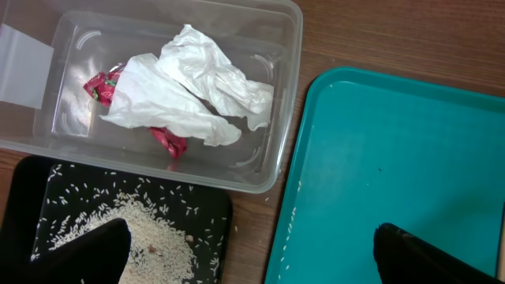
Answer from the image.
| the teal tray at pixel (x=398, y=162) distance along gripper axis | 210 mm |
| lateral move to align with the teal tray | right by 185 mm |
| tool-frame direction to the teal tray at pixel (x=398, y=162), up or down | down |
